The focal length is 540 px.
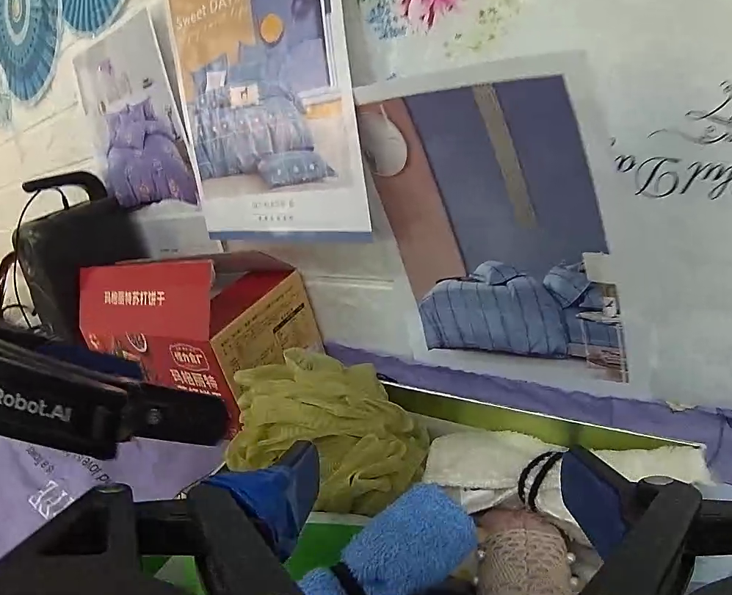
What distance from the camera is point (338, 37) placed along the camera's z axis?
35.4 centimetres

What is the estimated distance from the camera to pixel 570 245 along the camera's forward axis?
0.321 metres

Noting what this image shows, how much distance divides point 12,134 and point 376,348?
0.731 metres

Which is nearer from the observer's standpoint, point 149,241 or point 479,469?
point 479,469

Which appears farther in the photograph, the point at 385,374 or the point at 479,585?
the point at 385,374

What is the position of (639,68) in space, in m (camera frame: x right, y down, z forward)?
(0.145, -0.128, 0.255)

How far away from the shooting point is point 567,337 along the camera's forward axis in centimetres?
36.8

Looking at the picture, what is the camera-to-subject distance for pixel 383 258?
0.448m

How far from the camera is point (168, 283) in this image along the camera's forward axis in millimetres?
446

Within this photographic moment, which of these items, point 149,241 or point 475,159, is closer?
point 475,159

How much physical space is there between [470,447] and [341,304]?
22.1 cm

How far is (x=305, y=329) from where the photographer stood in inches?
20.20

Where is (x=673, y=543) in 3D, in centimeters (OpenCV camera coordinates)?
(4.3, 3.5, 6.3)

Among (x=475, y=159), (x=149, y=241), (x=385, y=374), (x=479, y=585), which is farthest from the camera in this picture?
(x=149, y=241)

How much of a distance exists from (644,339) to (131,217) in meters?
0.566

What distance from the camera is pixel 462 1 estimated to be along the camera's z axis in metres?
0.300

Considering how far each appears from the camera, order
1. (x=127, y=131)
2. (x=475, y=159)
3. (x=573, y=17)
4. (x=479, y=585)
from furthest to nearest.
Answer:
(x=127, y=131) > (x=475, y=159) > (x=573, y=17) > (x=479, y=585)

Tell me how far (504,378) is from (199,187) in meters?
0.333

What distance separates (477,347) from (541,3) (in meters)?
0.264

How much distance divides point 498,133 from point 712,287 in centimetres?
16.3

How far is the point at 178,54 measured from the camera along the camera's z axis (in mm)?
457

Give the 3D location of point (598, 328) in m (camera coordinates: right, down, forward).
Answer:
(0.156, 0.021, 0.346)

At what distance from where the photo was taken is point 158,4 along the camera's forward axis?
1.464ft
